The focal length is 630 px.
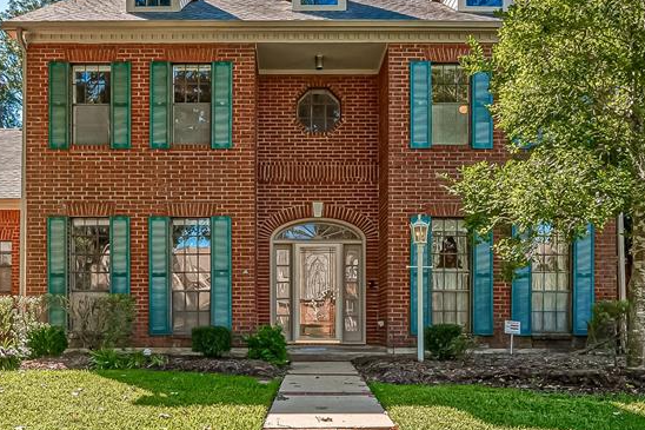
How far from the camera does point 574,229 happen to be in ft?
26.0

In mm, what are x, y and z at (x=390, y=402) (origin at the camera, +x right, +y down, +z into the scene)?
(679, 1914, 6550)

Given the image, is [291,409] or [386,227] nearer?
[291,409]

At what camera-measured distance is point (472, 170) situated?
8269 mm

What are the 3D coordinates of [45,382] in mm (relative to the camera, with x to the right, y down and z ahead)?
(-3293, 1980, 7332)

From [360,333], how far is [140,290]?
4252 mm

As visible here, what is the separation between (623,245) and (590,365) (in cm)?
333

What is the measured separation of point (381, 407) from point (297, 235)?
6.04 metres

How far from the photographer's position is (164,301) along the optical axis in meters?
10.8

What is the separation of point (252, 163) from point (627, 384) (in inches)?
258

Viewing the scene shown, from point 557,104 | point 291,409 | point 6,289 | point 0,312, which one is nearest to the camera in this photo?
point 291,409

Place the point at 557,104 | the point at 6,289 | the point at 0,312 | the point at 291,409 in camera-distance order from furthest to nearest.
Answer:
the point at 6,289, the point at 0,312, the point at 557,104, the point at 291,409

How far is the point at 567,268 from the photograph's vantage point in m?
11.4

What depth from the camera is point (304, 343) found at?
12139 millimetres

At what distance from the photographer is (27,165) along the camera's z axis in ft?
35.5

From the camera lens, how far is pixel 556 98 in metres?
7.60

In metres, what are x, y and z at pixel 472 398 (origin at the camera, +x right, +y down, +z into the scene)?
(1.56, 1.93, 6.77)

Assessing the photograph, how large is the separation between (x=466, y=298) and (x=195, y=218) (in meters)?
4.98

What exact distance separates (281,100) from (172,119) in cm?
224

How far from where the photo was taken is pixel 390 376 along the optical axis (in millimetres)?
8333

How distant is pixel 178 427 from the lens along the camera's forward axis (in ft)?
17.2

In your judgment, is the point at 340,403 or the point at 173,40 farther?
the point at 173,40

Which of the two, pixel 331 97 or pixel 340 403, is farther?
pixel 331 97
